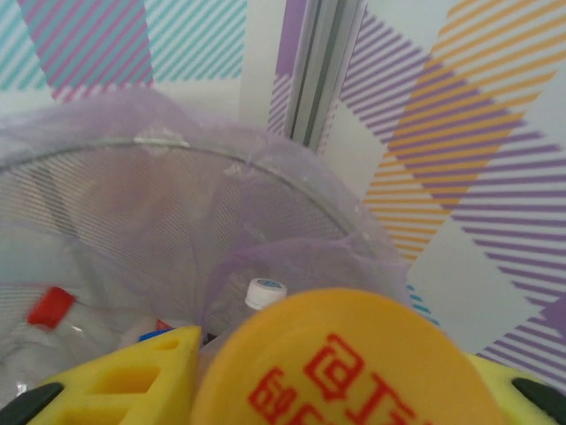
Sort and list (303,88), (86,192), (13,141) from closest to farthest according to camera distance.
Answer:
(13,141)
(86,192)
(303,88)

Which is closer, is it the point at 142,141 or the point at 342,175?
the point at 142,141

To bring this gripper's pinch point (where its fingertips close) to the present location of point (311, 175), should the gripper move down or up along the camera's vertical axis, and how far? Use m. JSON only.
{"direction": "up", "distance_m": 0.059}

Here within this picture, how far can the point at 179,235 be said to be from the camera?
28.4cm

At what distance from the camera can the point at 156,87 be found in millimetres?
336

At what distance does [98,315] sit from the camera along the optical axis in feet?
0.897

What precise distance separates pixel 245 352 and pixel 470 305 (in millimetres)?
272

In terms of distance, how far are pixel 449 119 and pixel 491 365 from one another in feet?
0.755

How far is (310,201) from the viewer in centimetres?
21.3

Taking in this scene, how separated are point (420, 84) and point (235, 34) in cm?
17.6

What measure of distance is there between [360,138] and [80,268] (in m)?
0.279

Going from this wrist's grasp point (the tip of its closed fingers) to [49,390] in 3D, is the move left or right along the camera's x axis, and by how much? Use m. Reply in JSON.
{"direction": "left", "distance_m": 0.042}

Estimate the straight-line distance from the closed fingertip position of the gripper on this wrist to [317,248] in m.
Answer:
0.124

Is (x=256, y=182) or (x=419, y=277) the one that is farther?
(x=419, y=277)

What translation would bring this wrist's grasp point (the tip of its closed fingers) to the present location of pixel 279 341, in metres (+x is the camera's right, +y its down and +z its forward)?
(-0.001, -0.015, -0.037)

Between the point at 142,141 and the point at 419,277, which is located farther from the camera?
the point at 419,277

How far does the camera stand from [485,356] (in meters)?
0.269

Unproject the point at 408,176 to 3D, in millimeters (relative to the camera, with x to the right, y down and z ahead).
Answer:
(115, -33, 308)

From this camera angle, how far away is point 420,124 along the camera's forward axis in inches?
11.16

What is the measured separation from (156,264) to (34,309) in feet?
0.311

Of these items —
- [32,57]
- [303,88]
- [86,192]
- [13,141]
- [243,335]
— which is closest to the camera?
[243,335]

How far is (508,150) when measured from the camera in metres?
0.222

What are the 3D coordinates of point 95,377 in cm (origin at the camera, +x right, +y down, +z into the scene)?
(-3.6, 3.2, 6.7)

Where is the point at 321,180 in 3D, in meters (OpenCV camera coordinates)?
(0.026, -0.021, 0.215)

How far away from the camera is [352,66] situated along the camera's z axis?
13.57 inches

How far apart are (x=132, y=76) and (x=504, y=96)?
301mm

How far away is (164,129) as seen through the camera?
22.4cm
